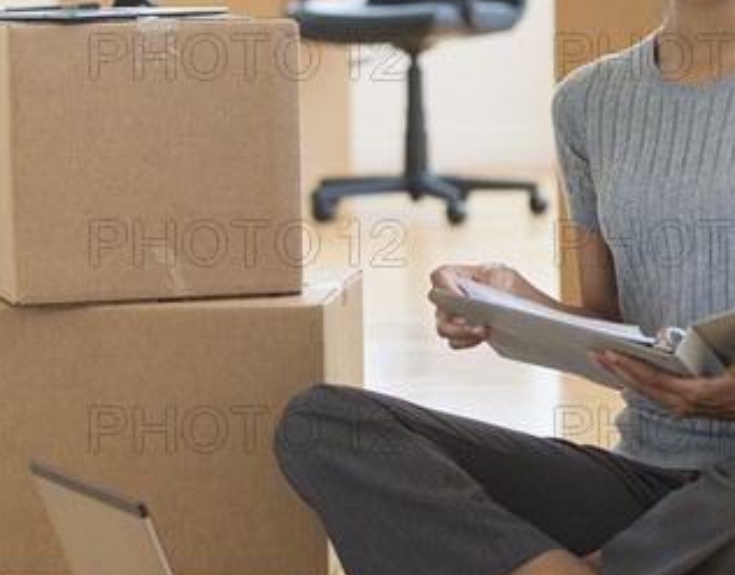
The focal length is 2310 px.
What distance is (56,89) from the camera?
95.3 inches

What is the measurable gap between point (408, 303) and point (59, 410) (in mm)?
2050

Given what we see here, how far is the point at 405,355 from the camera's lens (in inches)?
155

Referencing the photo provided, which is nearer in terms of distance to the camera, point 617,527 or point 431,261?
point 617,527

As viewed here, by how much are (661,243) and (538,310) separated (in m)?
0.21

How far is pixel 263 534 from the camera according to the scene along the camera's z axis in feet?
8.25

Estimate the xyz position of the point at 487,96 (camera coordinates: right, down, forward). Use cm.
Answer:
(36, -57, 688)

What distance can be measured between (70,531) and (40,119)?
1.53ft

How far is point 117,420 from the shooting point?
250 cm

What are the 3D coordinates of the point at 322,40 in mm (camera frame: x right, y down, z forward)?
(-110, -596, 5567)

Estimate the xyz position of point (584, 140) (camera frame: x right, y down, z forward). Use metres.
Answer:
(0.22, -0.15, 2.38)

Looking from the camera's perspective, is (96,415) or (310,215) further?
(310,215)

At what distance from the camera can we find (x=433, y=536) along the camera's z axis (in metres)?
2.24

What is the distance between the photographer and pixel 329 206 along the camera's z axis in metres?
5.82

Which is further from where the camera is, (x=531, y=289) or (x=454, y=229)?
(x=454, y=229)

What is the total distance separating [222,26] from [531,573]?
66 cm

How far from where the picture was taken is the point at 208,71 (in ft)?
7.98

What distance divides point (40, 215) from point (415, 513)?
20.8 inches

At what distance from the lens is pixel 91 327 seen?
2.48 meters

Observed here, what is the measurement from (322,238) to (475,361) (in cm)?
170

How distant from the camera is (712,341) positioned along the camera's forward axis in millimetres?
1993
